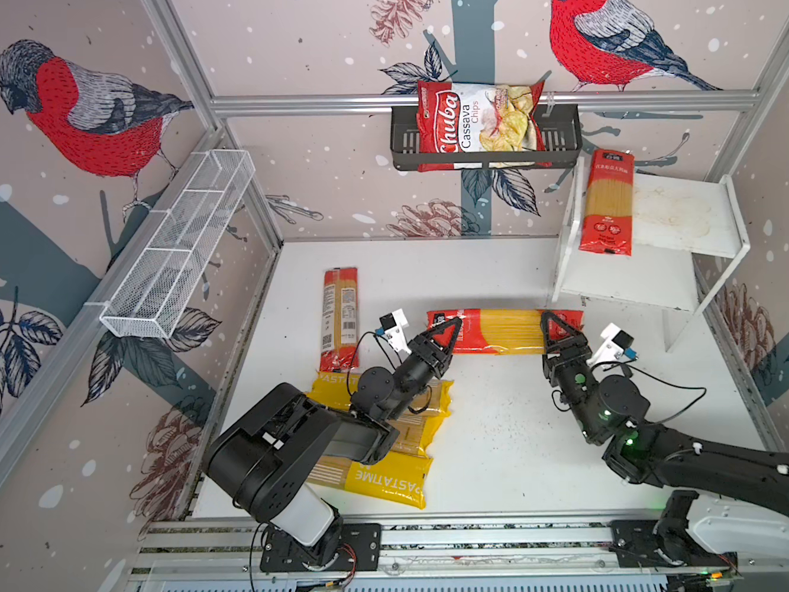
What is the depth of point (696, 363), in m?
0.988
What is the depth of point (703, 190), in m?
0.858
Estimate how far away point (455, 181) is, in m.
1.151
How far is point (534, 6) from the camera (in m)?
0.846
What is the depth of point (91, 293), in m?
0.655
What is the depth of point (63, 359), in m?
0.581
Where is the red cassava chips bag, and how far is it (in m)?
(452, 116), 0.886 m
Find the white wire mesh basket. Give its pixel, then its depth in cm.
(152, 296), 71.8 cm
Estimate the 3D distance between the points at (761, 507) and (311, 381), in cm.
80.6
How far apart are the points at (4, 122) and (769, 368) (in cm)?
140.8
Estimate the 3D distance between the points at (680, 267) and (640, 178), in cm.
22.9
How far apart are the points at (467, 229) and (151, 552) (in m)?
0.980
